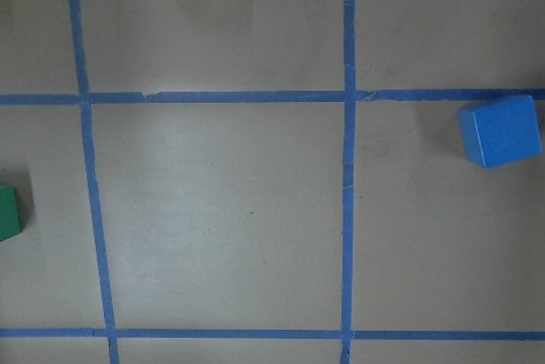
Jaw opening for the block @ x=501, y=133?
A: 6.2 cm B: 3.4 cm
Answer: A
